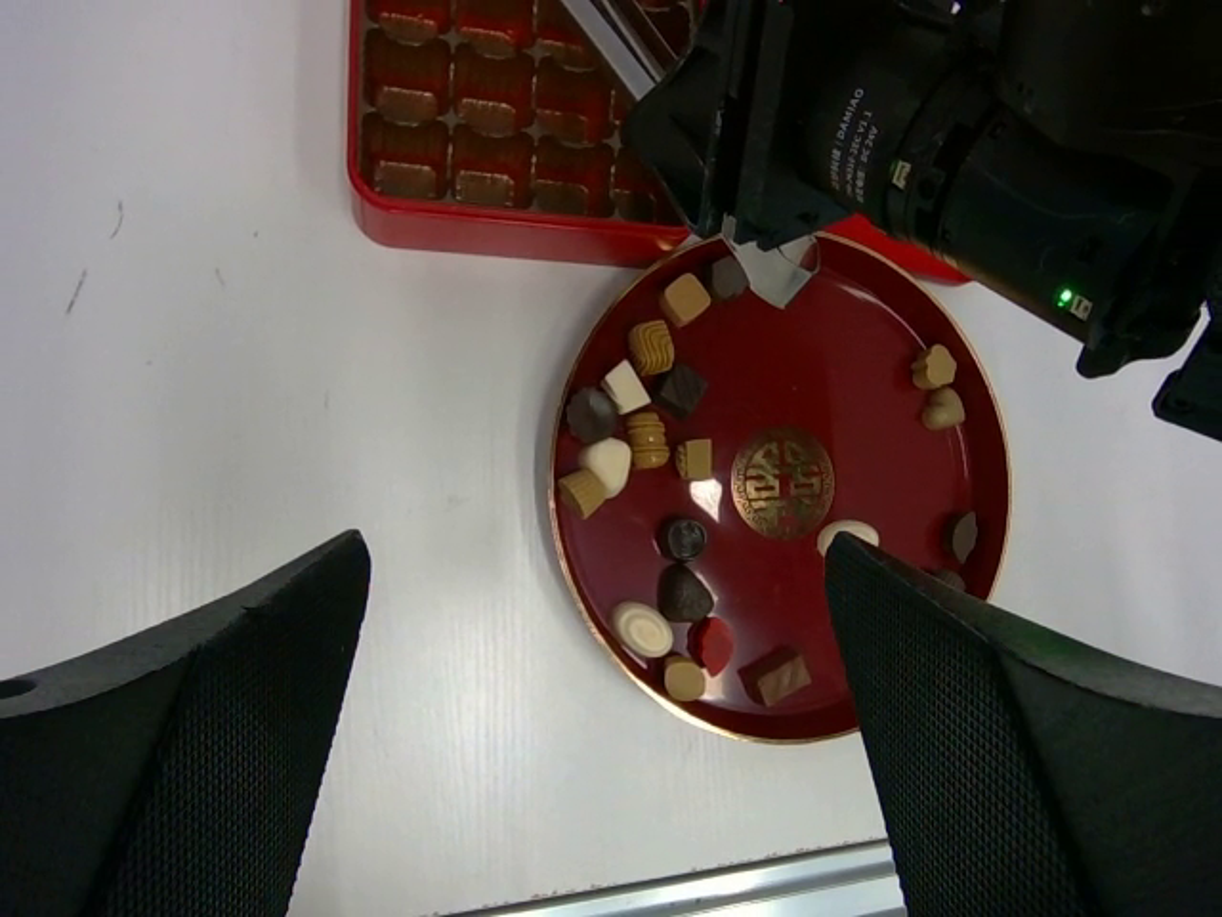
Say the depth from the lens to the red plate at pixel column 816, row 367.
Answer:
Roughly 47 cm from the viewpoint.
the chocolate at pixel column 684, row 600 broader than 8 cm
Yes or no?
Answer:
No
